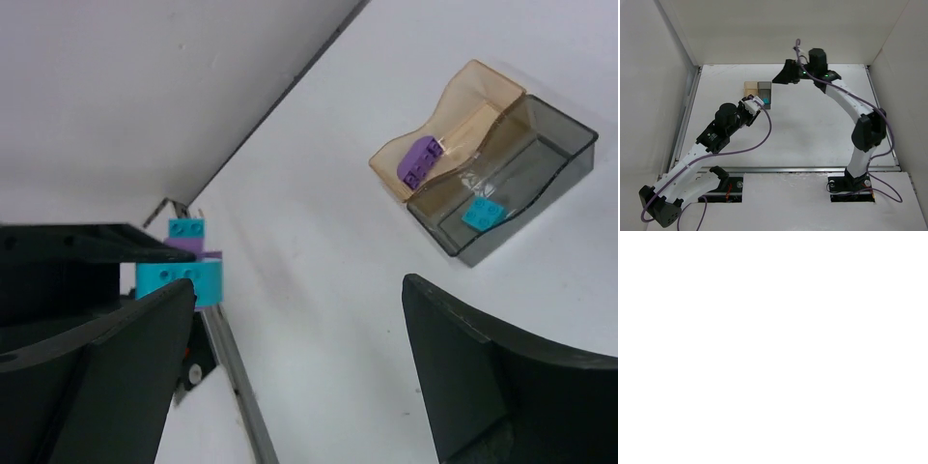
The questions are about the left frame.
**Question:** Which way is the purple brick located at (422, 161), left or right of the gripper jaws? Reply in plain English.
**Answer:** The purple brick located at (422, 161) is positioned to the gripper's right.

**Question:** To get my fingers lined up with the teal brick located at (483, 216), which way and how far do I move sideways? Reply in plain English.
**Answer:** Lining my fingers up with the teal brick located at (483, 216) takes a sideways move of 7.3 inches right.

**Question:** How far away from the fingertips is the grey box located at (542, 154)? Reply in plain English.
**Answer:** The gap from the gripper tips to the grey box located at (542, 154) is around 14.4 inches.

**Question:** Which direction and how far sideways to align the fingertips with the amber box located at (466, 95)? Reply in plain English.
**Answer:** For the fingers to line up with the amber box located at (466, 95), the hand should shift 7.4 inches right.

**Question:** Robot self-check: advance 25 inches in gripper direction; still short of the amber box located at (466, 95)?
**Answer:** No

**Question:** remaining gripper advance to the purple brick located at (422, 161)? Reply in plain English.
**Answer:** Only counting the approach direction, the purple brick located at (422, 161) is forward of the fingertip plane by 10.9 inches.

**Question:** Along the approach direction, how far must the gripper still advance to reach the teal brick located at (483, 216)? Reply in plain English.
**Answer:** Depth-wise, along the approach, the teal brick located at (483, 216) lies in front of the fingers by 7.4 inches.

